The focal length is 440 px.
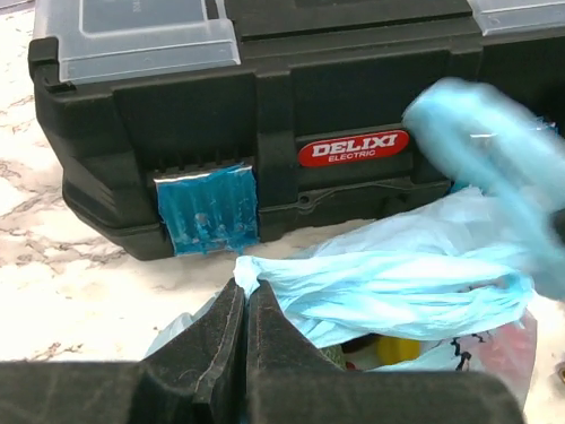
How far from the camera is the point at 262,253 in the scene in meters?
0.422

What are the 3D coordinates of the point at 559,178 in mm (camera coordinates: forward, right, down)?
(179, 110, -13)

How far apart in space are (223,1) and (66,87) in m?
0.112

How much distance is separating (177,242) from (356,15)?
19.6cm

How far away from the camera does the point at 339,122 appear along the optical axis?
0.965ft

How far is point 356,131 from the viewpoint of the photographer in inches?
11.87

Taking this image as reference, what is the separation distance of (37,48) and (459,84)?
0.255m

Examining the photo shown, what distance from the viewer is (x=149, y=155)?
0.281m

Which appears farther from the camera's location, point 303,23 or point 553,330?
point 553,330

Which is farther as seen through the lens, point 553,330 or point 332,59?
point 553,330

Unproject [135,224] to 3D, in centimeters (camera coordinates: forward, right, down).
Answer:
(30.5, -10.3, 0.9)

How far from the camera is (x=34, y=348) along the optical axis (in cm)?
36.8

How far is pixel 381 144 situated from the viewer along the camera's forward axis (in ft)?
1.027

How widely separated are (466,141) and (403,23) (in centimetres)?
12.5

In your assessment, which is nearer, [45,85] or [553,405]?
[45,85]

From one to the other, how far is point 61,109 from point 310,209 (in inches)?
6.82

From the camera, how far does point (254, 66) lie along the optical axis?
258mm

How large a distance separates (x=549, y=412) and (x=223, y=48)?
14.73 inches

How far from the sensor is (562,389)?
0.366 meters

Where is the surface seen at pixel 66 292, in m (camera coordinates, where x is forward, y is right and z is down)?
(0.395, -0.199, 0.074)

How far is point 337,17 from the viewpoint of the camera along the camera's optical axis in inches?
11.01
